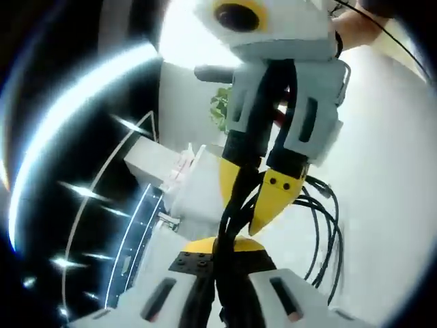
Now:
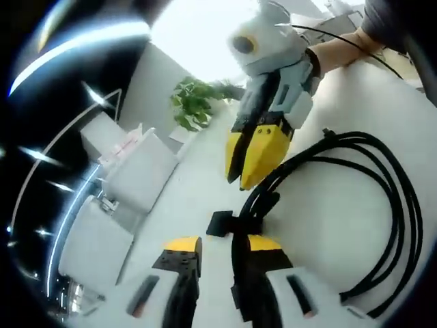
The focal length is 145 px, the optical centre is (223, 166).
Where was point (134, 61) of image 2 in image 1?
[155, 82]
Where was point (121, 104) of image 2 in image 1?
[157, 124]
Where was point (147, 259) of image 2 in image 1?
hidden
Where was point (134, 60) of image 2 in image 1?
[156, 81]
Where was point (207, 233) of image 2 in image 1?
hidden
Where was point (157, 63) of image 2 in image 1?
[179, 79]
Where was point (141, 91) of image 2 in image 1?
[173, 108]
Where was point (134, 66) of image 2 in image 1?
[157, 87]
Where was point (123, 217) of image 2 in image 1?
[192, 231]
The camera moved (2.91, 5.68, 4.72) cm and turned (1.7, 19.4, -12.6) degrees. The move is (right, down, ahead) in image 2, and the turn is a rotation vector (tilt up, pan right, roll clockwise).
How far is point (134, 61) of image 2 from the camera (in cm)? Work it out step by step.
In image 1: (155, 82)
Lens distortion: too large to triangulate
Estimated depth ≈ 194.9 cm
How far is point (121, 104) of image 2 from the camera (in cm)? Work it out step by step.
In image 1: (157, 124)
Lens distortion: too large to triangulate
Estimated depth ≈ 287.7 cm
